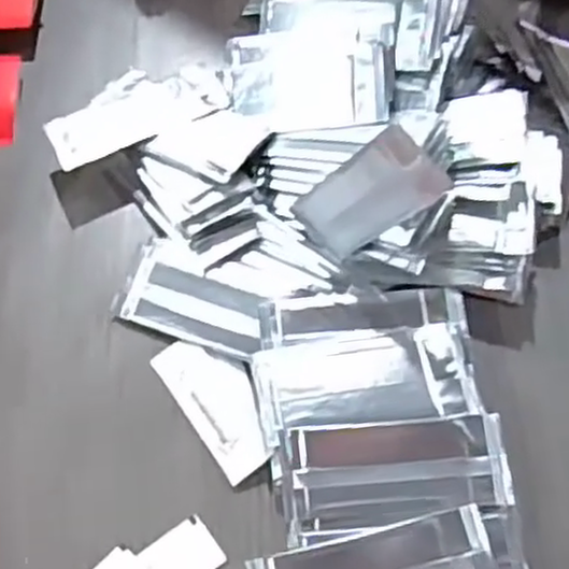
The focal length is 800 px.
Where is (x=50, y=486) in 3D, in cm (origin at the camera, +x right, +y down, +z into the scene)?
(-13.4, 11.4, 45.2)

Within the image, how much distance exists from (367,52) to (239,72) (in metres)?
0.095

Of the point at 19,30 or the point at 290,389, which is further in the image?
the point at 19,30

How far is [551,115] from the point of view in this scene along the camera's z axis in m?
0.542

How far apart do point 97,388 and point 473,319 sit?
238 mm

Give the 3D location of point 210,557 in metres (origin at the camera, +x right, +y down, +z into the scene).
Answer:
(-0.041, 0.147, 0.438)

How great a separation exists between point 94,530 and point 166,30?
37.7 centimetres

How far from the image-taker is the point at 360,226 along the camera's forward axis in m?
0.476

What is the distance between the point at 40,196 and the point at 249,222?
0.491ft

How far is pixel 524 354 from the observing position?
1.630ft

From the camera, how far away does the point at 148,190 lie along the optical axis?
1.732 feet

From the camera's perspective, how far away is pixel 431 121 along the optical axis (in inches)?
19.17

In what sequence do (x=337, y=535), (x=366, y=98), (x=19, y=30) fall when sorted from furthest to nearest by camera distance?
(x=19, y=30)
(x=366, y=98)
(x=337, y=535)

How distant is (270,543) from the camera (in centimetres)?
44.0

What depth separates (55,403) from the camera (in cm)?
47.5

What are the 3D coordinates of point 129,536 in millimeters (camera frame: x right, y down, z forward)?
(-86, 138, 443)

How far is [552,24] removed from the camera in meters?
0.618

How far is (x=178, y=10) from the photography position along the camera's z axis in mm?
623

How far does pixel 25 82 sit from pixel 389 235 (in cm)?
30.6

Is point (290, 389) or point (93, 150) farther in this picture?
point (93, 150)

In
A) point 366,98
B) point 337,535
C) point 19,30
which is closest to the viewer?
point 337,535

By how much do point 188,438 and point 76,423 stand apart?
6.7 centimetres

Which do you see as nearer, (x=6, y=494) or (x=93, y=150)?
(x=6, y=494)
